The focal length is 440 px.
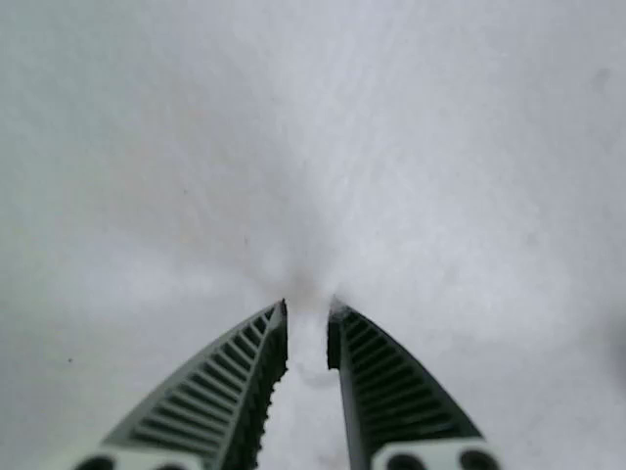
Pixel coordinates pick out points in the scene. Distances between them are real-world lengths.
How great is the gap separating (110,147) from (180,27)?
0.129 ft

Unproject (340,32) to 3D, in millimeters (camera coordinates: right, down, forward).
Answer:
(8, -57, 125)

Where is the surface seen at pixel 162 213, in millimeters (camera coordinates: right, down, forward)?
(-45, -7, 133)

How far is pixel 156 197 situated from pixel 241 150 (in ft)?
0.095

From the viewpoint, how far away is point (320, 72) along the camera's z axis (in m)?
0.127

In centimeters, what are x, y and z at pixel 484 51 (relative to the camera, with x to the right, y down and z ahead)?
(4.9, -5.3, 12.7)

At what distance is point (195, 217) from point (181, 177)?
0.041ft

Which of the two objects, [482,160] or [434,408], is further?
[482,160]

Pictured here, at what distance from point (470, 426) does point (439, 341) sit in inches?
2.37

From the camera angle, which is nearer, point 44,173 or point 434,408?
point 434,408

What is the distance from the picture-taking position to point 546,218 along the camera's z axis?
136 millimetres

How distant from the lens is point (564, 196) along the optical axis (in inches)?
5.30

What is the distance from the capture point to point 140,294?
13.7 centimetres

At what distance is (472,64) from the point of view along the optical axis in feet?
0.417

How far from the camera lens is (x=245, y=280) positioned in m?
0.137

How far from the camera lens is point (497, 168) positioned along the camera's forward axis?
0.435ft

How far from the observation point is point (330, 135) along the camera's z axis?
13.0cm

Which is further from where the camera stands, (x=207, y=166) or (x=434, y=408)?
(x=207, y=166)

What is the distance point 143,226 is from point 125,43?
52 mm

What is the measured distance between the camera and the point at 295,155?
13.1 centimetres

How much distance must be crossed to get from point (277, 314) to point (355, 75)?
7.1 centimetres
